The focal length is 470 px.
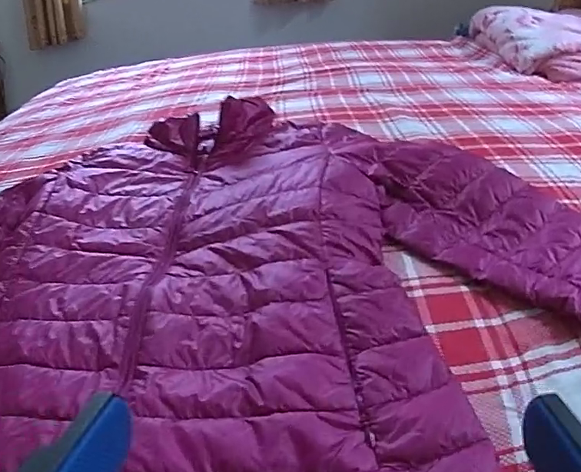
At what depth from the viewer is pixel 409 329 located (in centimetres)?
30.5

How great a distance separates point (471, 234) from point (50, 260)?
1.261 feet

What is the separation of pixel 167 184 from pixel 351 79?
0.553m

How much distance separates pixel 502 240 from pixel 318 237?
16.2 cm

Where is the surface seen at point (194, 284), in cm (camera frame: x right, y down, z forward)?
(-7.6, 3.7, 36.4)

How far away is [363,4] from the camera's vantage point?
208.2 cm

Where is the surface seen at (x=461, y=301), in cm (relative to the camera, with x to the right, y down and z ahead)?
(13.0, 4.9, 33.9)

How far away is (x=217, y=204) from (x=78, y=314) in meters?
0.185

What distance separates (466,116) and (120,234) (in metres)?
0.542

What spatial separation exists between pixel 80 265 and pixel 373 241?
0.260 meters

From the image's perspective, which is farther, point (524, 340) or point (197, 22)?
point (197, 22)

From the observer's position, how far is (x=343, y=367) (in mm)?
286

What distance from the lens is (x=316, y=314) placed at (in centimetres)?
31.9

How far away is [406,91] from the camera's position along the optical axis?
32.49 inches

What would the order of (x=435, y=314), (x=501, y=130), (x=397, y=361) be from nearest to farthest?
(x=397, y=361), (x=435, y=314), (x=501, y=130)

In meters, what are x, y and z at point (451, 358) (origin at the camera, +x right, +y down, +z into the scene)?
(0.107, 0.081, 0.293)

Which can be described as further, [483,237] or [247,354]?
[483,237]

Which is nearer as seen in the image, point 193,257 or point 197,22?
point 193,257

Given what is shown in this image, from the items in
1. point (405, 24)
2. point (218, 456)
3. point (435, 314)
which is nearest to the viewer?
point (218, 456)

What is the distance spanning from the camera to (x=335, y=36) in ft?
7.117

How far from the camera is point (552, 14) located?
3.342ft

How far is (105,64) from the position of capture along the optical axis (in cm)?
225.0

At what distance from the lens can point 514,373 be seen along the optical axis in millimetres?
274
